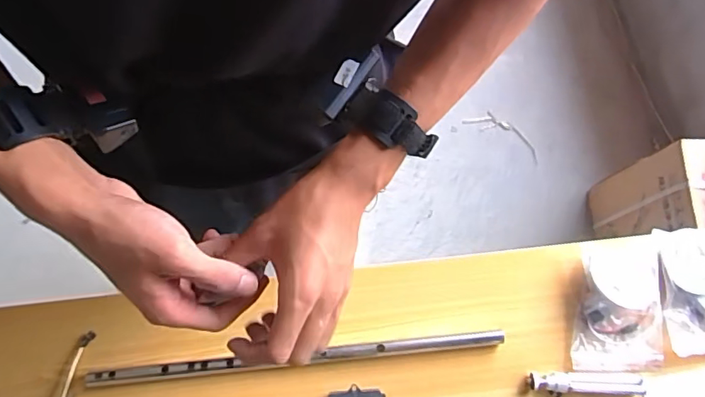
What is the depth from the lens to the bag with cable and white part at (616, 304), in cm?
63.1
